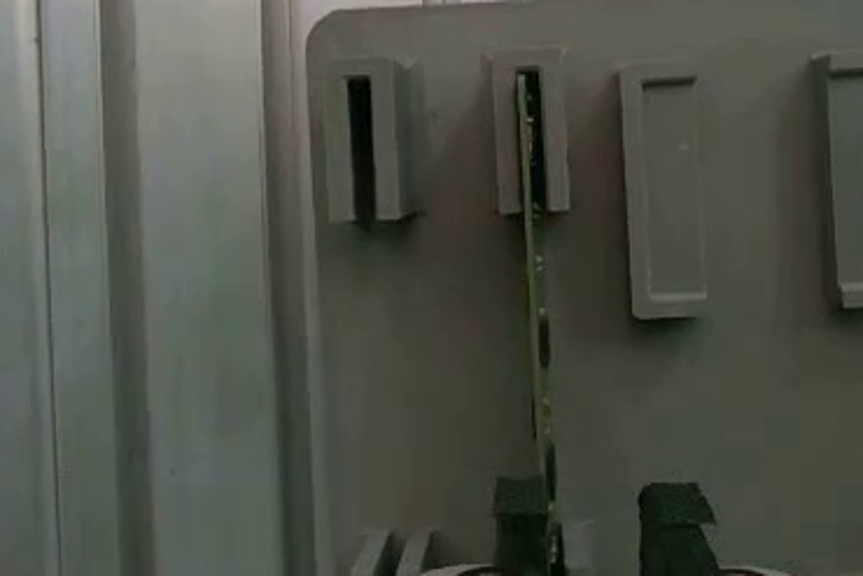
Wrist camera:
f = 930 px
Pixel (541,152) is 3 cm above the table.
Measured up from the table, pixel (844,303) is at 2 cm.
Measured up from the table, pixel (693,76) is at 2 cm.
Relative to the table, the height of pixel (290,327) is 0 cm.
